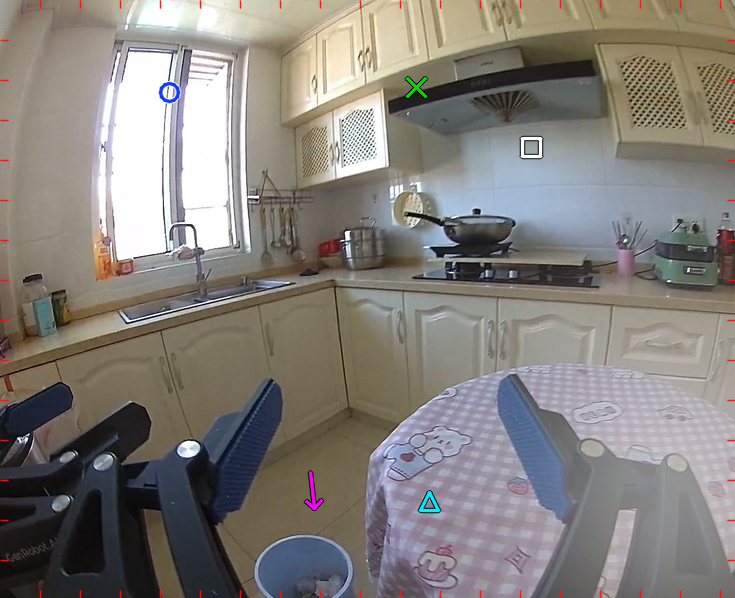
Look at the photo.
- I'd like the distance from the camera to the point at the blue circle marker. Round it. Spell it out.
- one hundred thirty-nine centimetres
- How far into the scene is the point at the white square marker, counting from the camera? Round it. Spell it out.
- one hundred thirty-five centimetres
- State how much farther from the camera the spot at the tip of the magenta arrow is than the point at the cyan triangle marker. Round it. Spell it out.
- seventy-seven centimetres
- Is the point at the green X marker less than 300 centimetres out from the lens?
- yes
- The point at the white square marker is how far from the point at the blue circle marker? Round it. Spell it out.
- two hundred four centimetres
